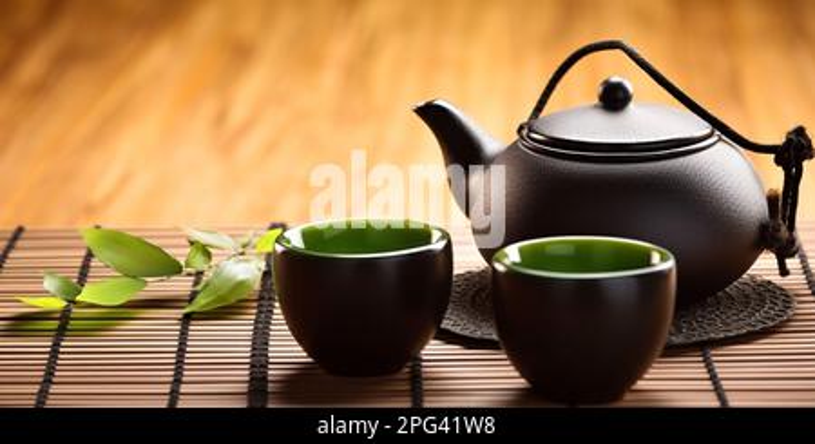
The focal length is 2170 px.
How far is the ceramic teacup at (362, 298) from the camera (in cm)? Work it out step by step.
Opposite edges: (272, 274), (453, 274)
Actual size ≈ 7.7 cm
Apparent size = 453 - 272 = 181 px
Depth = focal length · actual size / apparent size = 2170 · 7.7 / 181 = 92.3 cm
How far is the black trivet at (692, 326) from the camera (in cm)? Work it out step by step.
Opposite edges: (450, 304), (794, 313)
Actual size ≈ 16.2 cm
Apparent size = √((794 - 450)² + (313 - 304)²) = 344 px
Depth = focal length · actual size / apparent size = 2170 · 16.2 / 344 = 102.2 cm
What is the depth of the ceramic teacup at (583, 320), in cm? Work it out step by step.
Opposite edges: (493, 310), (675, 310)
Actual size ≈ 7.4 cm
Apparent size = 675 - 493 = 182 px
Depth = focal length · actual size / apparent size = 2170 · 7.4 / 182 = 88.2 cm
